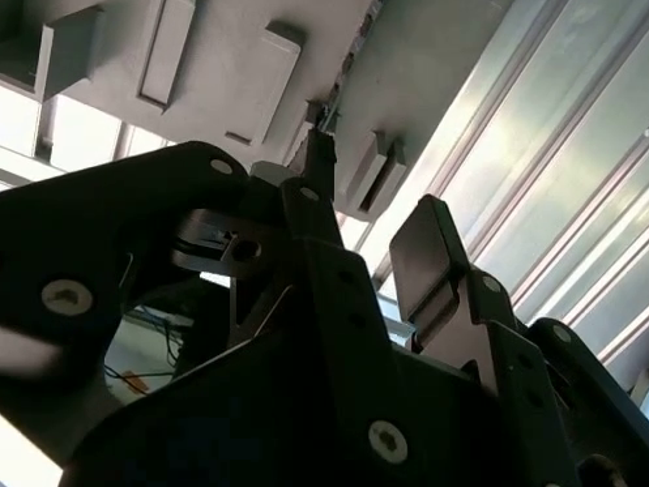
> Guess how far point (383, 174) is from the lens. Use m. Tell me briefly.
Estimated at 0.245 m.
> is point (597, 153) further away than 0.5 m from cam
no
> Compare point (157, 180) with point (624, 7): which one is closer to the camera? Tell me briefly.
Point (157, 180), it seems.
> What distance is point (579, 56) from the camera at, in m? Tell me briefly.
About 0.229 m from the camera.
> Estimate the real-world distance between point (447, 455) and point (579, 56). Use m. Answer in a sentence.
I'd say 0.215 m.
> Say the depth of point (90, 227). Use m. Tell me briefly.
Maybe 0.081 m.
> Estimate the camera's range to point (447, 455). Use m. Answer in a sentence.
The camera is 0.076 m from point (447, 455).
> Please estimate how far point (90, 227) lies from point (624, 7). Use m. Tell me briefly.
About 0.236 m.
